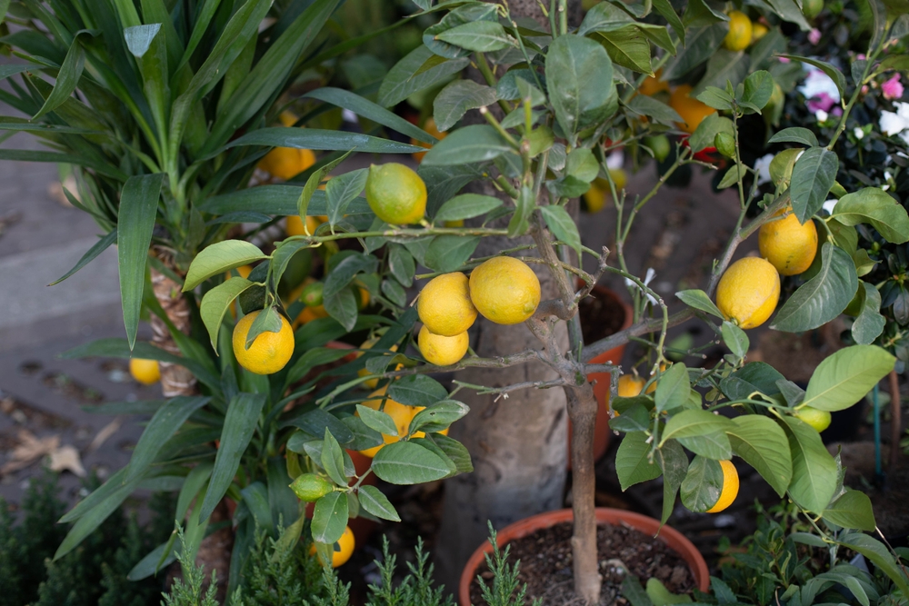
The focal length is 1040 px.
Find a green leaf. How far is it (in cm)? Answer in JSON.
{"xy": [135, 243], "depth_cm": 102.2}
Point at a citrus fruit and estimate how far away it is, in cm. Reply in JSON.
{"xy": [748, 292], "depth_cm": 96.6}
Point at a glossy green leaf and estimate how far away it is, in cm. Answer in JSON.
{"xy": [820, 293], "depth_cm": 95.1}
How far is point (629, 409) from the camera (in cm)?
92.8
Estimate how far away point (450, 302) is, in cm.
95.1
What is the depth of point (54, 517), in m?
1.51
